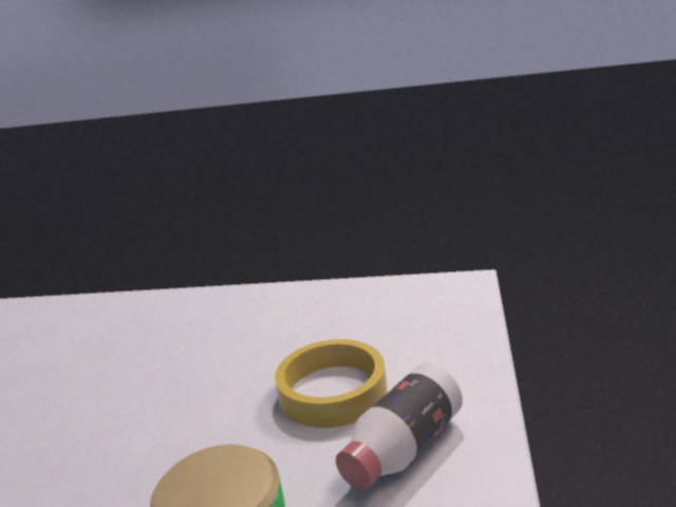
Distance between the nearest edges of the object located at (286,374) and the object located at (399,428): 2.2 centimeters
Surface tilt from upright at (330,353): 0 deg
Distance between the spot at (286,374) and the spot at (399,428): 14.4 centimeters
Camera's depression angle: 24 deg
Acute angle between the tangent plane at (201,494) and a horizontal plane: 0 deg
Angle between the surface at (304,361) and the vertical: 0 deg
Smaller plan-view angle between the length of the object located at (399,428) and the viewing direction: 43 deg
